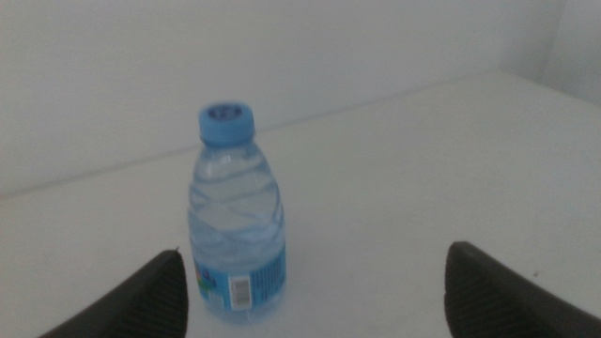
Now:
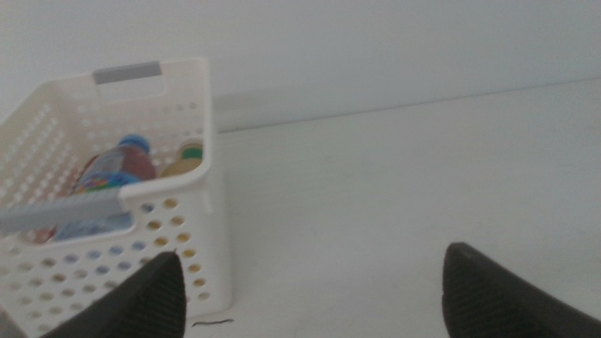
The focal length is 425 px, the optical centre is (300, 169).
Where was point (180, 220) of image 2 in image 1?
out of view
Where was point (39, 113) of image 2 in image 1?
out of view
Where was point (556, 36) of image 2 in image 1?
[330, 66]
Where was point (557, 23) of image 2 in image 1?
[329, 52]
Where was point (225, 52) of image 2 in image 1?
out of view
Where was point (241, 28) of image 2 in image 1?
out of view
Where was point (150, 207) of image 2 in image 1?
out of view
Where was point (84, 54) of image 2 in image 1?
out of view
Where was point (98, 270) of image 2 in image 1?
out of view
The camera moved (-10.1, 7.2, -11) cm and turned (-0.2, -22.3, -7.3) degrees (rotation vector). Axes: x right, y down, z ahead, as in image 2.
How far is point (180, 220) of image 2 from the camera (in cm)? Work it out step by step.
In image 1: out of view, so can't triangulate
Depth by eye: about 27.2 cm
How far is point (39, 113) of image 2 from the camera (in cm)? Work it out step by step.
In image 1: out of view, so can't triangulate
Depth by eye: about 41.9 cm
